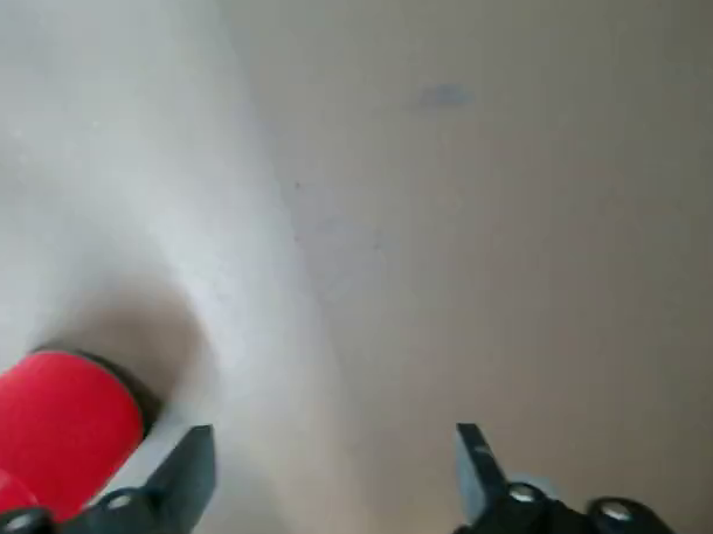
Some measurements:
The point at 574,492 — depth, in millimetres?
Its depth is about 554 millimetres.

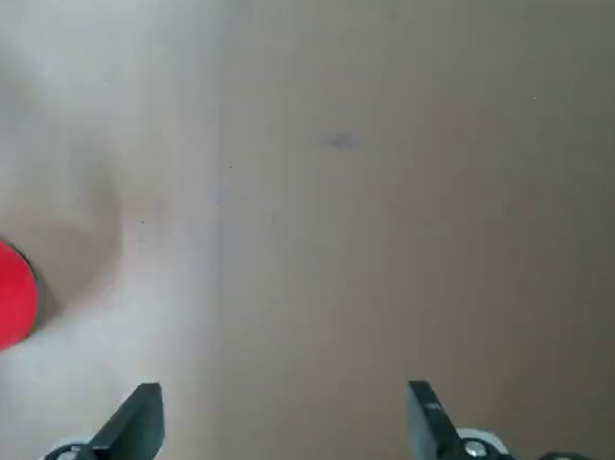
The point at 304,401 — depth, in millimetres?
Its depth is about 644 millimetres.

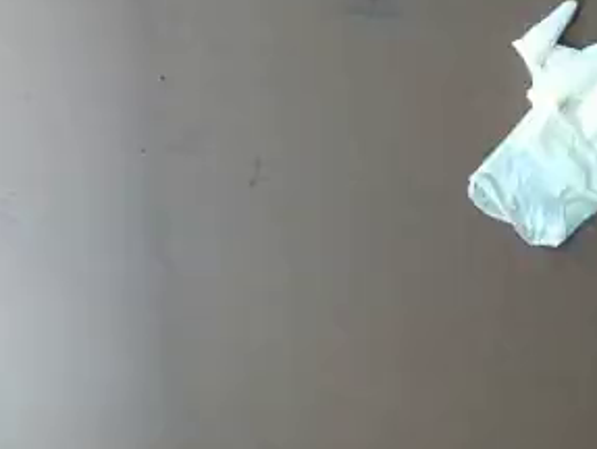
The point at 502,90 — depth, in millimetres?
Its depth is about 586 millimetres.

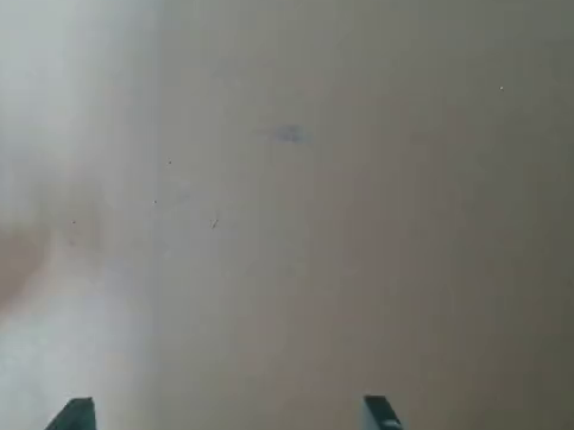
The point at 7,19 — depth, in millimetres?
Its depth is about 584 millimetres.

